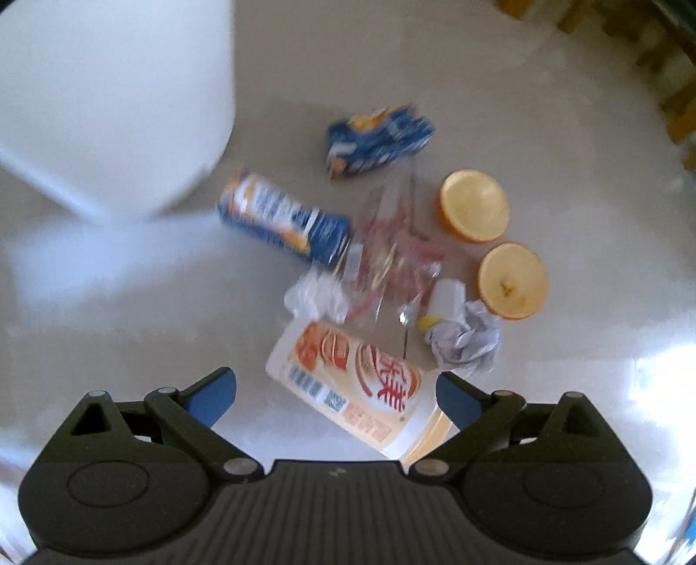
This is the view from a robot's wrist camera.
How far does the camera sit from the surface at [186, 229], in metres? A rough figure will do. 0.29
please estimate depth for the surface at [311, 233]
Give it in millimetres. 255
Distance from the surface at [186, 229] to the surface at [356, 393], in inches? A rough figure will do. 9
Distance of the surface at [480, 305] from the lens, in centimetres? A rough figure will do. 29
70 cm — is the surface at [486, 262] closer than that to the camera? yes
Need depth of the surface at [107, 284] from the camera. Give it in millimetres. 264
